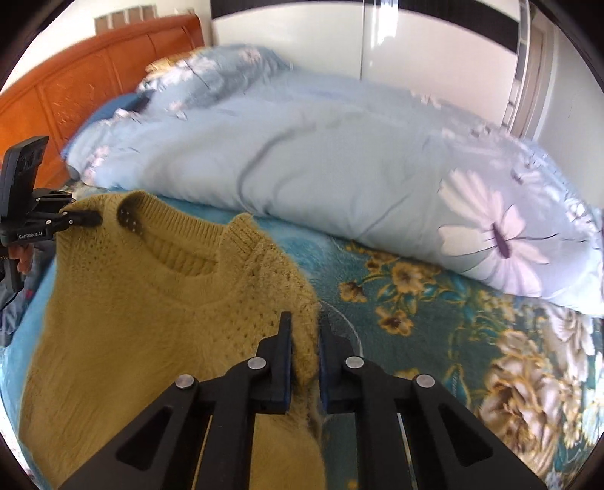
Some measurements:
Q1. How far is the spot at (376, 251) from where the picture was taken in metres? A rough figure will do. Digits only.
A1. 0.27

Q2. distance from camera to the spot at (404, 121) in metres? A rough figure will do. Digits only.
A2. 0.40

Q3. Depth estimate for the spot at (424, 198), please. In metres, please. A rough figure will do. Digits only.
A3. 0.25

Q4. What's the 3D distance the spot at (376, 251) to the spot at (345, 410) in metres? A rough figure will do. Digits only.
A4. 0.23

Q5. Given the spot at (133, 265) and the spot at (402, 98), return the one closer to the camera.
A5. spot at (133, 265)

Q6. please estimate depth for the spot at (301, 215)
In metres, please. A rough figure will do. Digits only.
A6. 0.29

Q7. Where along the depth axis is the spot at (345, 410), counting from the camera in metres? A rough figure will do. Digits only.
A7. 0.06

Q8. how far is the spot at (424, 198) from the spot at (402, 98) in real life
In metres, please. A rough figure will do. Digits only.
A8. 0.72

